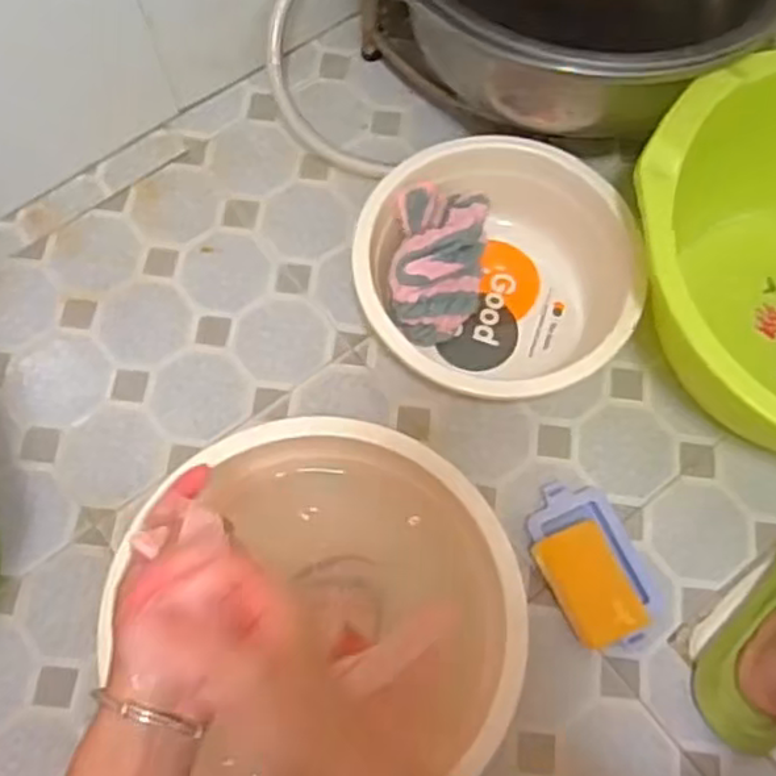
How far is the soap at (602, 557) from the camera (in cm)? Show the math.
Edges: (547, 485), (637, 646)
True span ≈ 16.6 cm
Span in the image = √((637 − 547)² + (646 − 485)²) = 184 px
Focal length ≈ 830 px
Depth = focal length × true span ÷ span in the image = 830 × 16.6 ÷ 184 = 74.9 cm
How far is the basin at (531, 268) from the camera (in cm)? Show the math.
Edges: (351, 268), (645, 268)
True span ≈ 28.3 cm
Span in the image = 645 − 351 = 294 px
Depth = focal length × true span ÷ span in the image = 830 × 28.3 ÷ 294 = 79.9 cm
